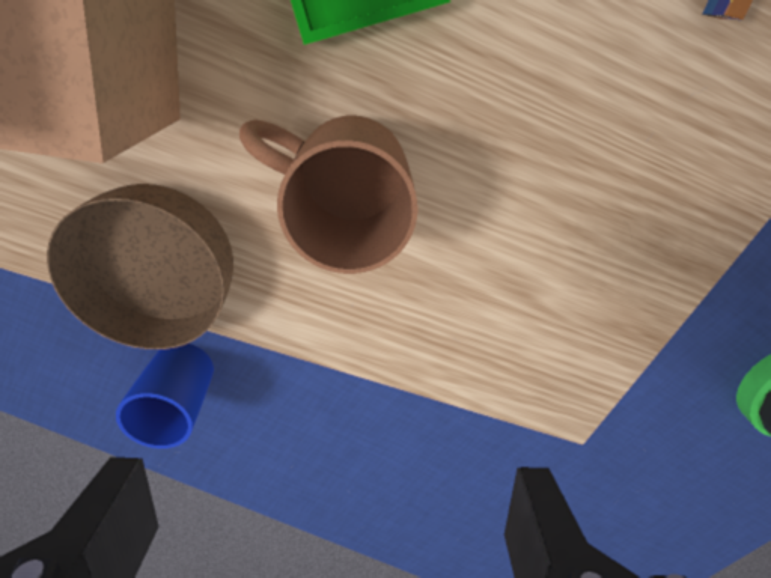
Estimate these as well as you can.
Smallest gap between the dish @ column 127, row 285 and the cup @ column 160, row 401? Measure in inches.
0.8
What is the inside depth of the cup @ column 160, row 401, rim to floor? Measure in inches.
2.4
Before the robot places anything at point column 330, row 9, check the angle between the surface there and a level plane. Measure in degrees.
0
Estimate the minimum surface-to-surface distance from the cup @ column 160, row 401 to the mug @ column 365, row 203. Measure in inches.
6.0
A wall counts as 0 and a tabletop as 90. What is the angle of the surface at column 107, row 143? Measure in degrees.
2
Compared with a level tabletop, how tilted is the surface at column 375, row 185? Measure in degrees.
0
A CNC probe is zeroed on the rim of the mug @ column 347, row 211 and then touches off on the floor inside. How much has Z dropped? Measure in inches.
2.9
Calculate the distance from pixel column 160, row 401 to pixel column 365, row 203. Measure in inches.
9.0
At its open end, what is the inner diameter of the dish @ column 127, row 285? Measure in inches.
4.3
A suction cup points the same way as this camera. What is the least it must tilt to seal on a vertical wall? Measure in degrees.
61
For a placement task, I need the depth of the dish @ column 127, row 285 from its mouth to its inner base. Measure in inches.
1.4
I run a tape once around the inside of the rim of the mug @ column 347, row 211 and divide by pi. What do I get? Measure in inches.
2.7
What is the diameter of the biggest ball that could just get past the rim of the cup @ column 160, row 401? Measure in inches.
1.8
